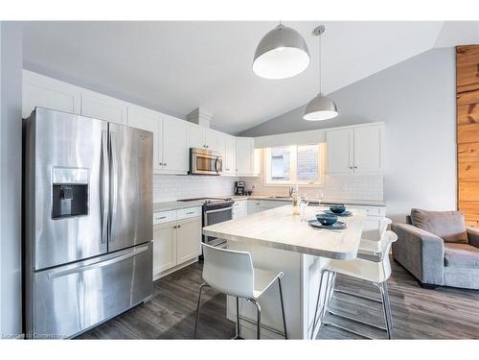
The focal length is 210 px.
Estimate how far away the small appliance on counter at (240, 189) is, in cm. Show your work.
Edge pixels: (240, 180), (240, 195)
Actual size ≈ 35.4 cm
Size in pixels = 195 − 180 = 15 px
Distance from the camera = focal length × actual size / size in pixels = 210 × 35.4 / 15 = 495.6 cm
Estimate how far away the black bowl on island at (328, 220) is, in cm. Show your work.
Edge pixels: (316, 219), (337, 219)
Actual size ≈ 15.5 cm
Size in pixels = 337 − 316 = 21 px
Distance from the camera = focal length × actual size / size in pixels = 210 × 15.5 / 21 = 155.0 cm
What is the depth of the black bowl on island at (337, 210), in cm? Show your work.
Edge pixels: (329, 209), (345, 209)
Actual size ≈ 16.0 cm
Size in pixels = 345 − 329 = 16 px
Distance from the camera = focal length × actual size / size in pixels = 210 × 16.0 / 16 = 210.0 cm
